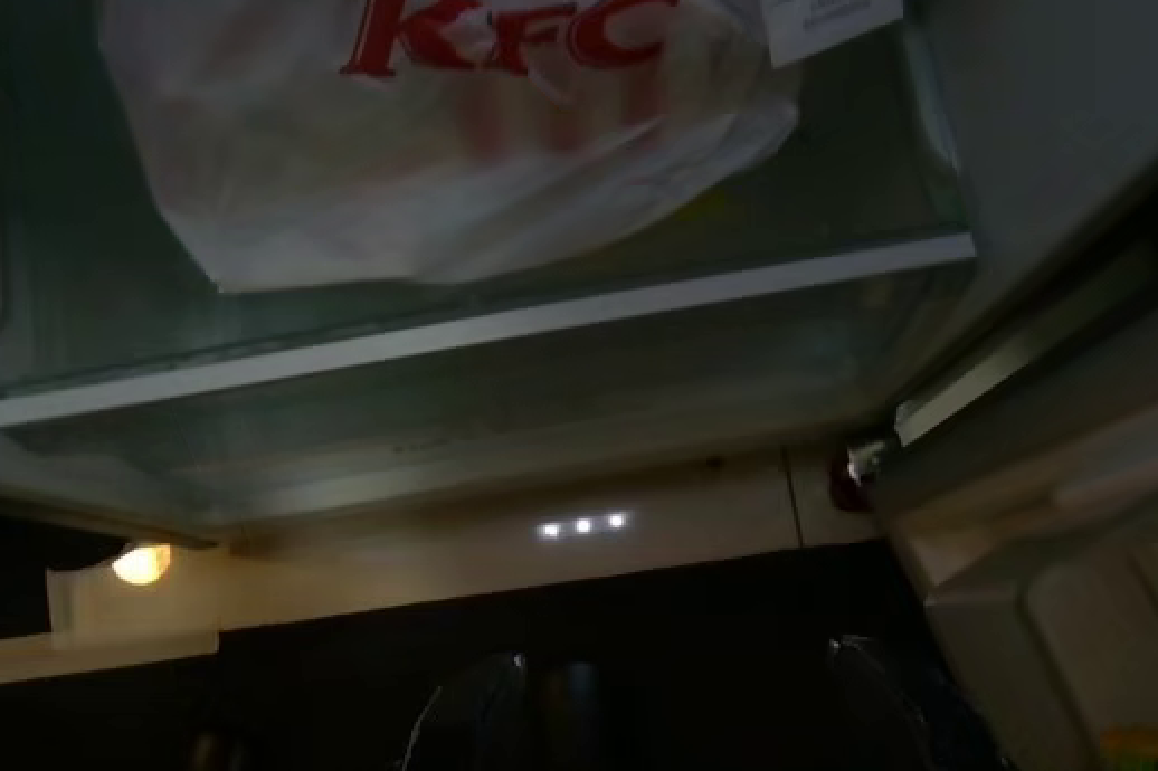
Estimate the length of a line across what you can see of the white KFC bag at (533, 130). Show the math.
Actual span ≈ 21.1 cm
Edges: (133, 130), (790, 130)
Span in pixels = 790 − 133 = 657 px
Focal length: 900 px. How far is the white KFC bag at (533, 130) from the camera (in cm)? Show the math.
Distance from the camera = focal length × actual span ÷ span in pixels = 900 × 21.1 ÷ 657 = 28.9 cm
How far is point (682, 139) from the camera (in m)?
0.299
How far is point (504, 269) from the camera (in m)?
0.327
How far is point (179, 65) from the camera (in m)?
0.257
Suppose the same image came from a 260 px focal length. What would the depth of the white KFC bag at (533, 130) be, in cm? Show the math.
Distance from the camera = focal length × actual span ÷ span in pixels = 260 × 21.1 ÷ 657 = 8.4 cm
